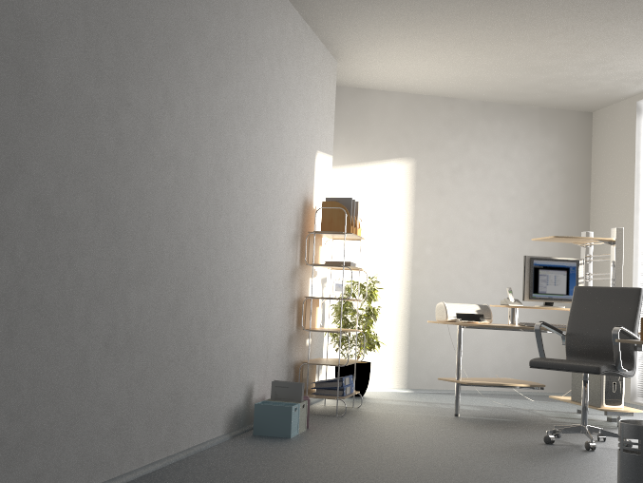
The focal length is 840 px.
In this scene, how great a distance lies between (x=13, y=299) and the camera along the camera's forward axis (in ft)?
9.72

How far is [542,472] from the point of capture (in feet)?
14.8

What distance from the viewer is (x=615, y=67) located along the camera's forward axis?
7.32 metres

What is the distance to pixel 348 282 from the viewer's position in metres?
8.27

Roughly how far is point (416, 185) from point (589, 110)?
6.85 ft

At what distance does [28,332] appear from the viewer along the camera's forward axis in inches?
120

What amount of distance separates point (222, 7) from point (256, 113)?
830 mm

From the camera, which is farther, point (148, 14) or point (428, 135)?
point (428, 135)

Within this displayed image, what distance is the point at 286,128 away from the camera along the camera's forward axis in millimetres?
6089

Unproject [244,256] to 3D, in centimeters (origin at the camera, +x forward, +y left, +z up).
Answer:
(530, 48, -9)

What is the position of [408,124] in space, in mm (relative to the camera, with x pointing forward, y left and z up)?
(8506, -882, 1185)

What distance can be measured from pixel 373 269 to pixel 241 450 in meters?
3.86

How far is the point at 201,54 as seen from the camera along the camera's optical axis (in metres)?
4.53

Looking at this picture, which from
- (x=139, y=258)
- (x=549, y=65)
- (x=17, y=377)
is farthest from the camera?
(x=549, y=65)

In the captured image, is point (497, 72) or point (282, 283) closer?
point (282, 283)

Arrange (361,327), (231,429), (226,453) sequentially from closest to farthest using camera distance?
(226,453), (231,429), (361,327)

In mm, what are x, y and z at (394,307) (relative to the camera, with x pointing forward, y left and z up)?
(8365, -726, -655)

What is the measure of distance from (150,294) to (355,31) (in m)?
3.46

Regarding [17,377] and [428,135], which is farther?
[428,135]

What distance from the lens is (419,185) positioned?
849 centimetres

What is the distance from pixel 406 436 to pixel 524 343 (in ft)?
11.6

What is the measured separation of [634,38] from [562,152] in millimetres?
2432

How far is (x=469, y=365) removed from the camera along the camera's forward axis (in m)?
8.50
